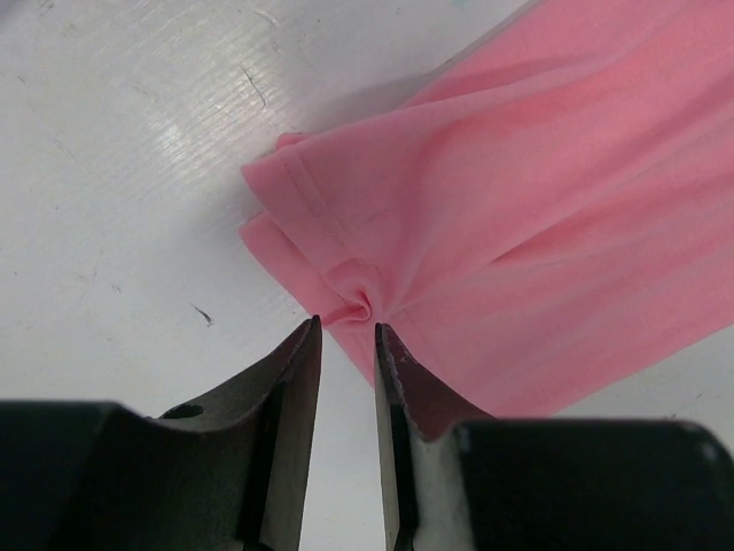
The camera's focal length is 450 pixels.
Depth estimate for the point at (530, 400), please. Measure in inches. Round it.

about 10 in

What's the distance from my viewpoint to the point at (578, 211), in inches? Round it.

about 8 in

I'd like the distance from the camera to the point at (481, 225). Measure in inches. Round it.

about 8 in

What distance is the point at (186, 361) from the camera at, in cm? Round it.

about 22 cm

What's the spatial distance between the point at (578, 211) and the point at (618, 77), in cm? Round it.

about 6 cm

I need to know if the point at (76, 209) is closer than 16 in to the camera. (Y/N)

Y

